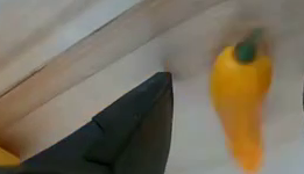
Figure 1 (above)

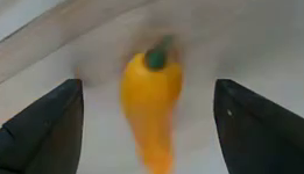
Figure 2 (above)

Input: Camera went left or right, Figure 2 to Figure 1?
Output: Left.
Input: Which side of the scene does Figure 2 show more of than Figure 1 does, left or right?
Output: Right.
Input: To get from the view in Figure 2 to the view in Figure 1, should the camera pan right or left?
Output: Left.
